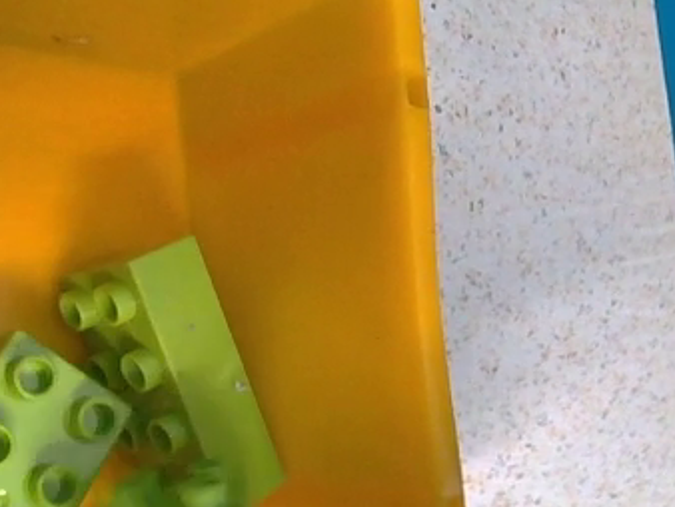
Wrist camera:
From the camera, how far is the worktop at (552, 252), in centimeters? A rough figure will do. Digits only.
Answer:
35
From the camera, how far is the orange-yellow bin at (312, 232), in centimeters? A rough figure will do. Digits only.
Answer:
19
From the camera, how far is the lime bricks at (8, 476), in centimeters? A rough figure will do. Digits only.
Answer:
15
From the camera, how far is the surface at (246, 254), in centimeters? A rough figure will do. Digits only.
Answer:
20
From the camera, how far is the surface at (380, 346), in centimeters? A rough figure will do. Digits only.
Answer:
17
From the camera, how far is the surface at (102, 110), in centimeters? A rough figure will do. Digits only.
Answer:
20
